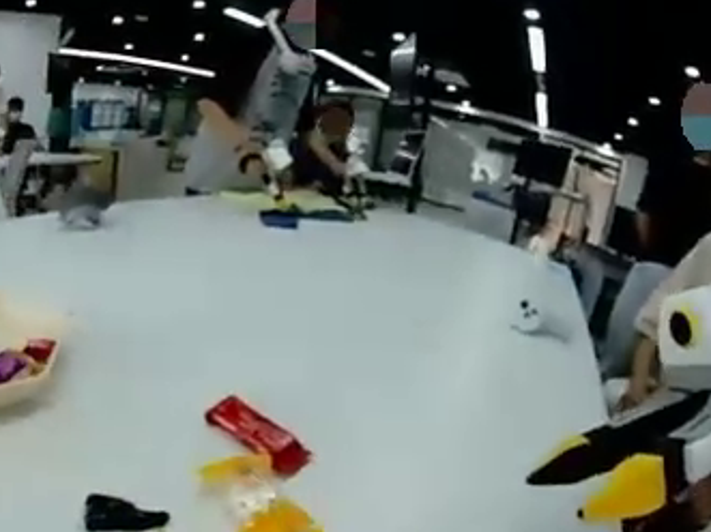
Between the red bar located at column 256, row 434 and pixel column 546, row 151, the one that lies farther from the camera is pixel column 546, row 151.
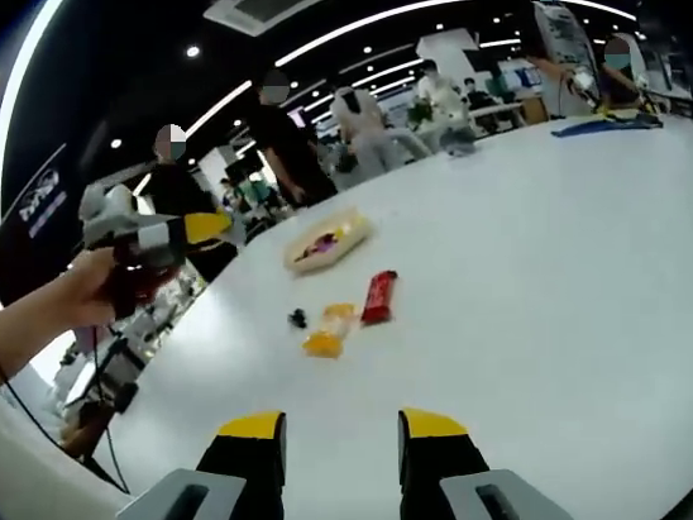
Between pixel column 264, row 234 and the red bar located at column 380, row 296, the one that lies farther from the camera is pixel column 264, row 234.
